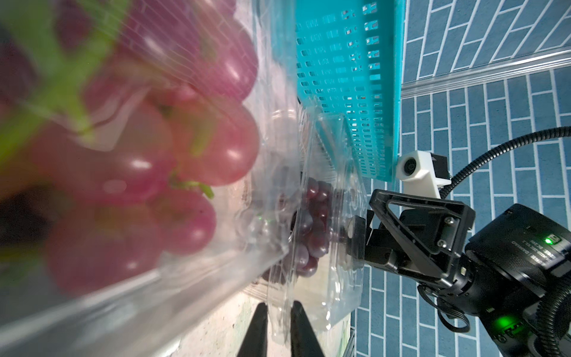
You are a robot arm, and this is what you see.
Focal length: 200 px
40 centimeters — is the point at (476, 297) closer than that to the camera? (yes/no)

yes

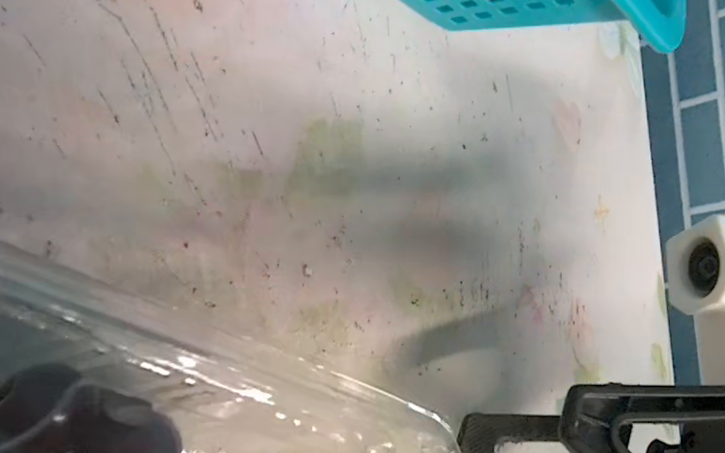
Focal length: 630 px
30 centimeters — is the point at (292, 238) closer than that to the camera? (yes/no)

yes

